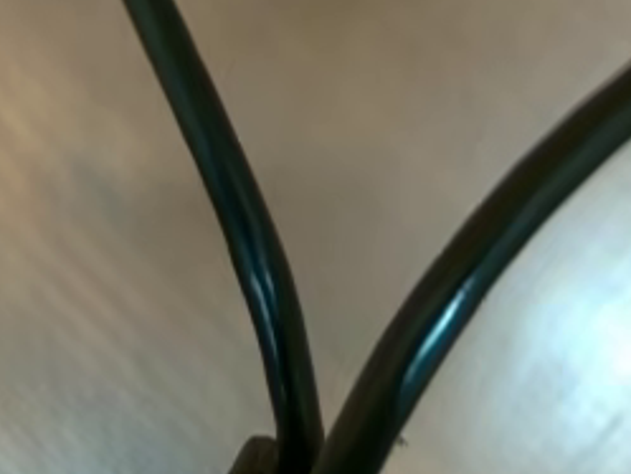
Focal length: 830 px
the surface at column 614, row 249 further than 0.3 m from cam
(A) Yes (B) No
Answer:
B
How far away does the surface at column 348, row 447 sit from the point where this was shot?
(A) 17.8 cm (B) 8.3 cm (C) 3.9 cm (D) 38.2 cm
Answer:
B
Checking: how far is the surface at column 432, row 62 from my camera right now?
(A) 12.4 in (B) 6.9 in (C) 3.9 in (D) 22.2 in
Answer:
B
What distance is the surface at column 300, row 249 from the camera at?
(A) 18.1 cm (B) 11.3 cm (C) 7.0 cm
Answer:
A
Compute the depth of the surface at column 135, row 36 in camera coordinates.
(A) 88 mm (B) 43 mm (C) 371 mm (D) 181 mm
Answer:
D
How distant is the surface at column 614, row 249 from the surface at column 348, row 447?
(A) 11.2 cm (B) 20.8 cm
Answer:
A
